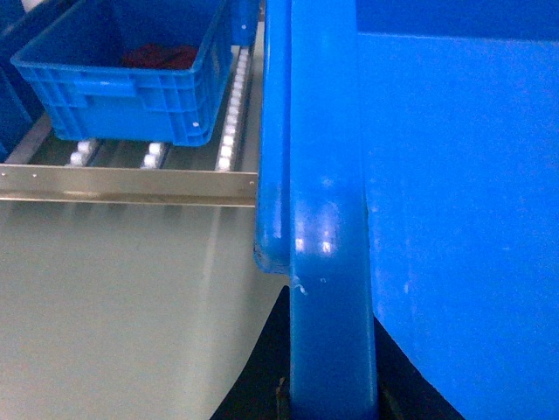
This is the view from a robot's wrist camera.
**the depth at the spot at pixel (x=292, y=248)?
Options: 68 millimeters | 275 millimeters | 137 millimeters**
68 millimeters

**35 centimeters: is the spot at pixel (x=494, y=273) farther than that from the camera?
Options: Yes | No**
No

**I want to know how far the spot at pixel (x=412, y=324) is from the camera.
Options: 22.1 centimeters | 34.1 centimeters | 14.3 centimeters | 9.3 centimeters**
22.1 centimeters

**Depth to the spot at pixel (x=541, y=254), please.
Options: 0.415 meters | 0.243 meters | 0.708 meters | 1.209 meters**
0.243 meters

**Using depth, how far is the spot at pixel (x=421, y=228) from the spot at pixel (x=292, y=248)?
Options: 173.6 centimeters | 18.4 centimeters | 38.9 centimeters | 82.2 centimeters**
18.4 centimeters

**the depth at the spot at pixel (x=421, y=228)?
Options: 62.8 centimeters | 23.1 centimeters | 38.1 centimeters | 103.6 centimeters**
23.1 centimeters

